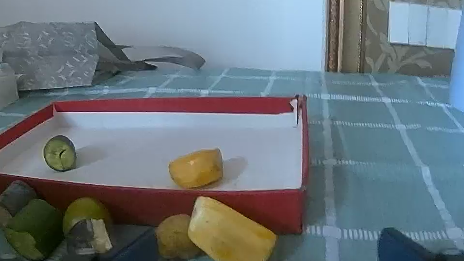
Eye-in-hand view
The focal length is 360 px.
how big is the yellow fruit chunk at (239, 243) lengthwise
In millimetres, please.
48 millimetres
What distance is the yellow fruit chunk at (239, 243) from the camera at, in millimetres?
190 millimetres
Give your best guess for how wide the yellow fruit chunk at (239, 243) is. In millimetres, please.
30 millimetres
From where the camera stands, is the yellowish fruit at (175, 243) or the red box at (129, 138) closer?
The yellowish fruit
